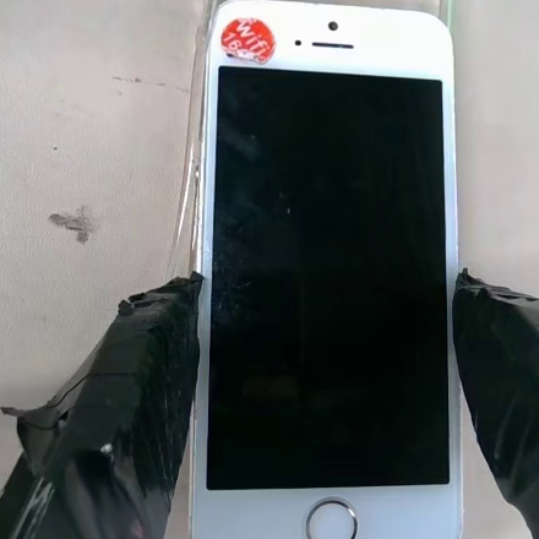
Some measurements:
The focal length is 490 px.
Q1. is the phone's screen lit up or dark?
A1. dark

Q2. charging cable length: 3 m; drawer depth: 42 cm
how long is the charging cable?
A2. the charging cable is 3 m long.

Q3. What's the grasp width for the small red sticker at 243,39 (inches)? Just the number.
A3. 0.4

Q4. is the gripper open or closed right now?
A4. open, fingers either side of the phone

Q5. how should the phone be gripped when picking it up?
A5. gently by its side edges

